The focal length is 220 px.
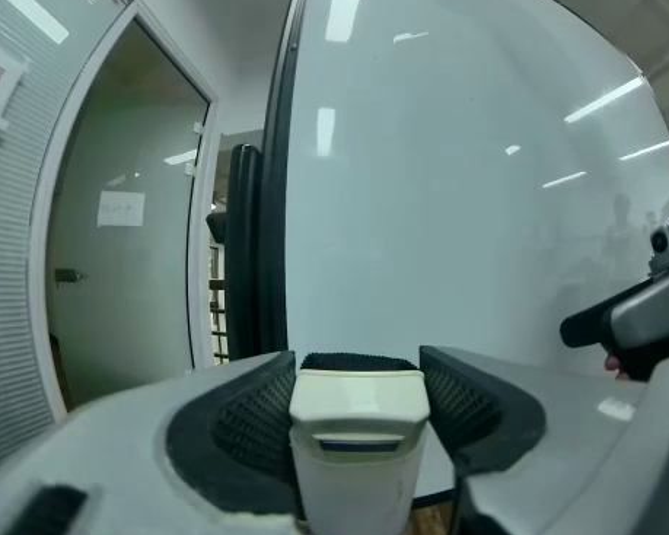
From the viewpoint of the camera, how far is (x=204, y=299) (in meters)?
1.36

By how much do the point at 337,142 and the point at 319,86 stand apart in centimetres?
5.7

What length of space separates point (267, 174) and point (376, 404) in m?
0.15

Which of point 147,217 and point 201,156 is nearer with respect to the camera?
point 147,217

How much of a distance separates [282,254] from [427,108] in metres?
0.17

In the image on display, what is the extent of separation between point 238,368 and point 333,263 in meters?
0.09

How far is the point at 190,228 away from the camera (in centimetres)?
129.4

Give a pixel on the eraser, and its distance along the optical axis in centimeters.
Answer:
[359,398], 6.7 centimeters

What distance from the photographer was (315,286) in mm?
149

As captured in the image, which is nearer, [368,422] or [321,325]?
[368,422]

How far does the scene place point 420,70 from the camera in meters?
0.15

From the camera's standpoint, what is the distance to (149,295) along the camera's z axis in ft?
3.38

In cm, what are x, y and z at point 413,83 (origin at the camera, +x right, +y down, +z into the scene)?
(6.8, -16.2, 14.9)

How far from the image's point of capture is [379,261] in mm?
150

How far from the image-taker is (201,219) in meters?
1.31

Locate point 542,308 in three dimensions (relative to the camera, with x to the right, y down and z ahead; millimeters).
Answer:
(188, 42, 152)

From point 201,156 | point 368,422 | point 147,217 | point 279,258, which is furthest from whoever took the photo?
point 201,156

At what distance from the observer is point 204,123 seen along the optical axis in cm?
126.9
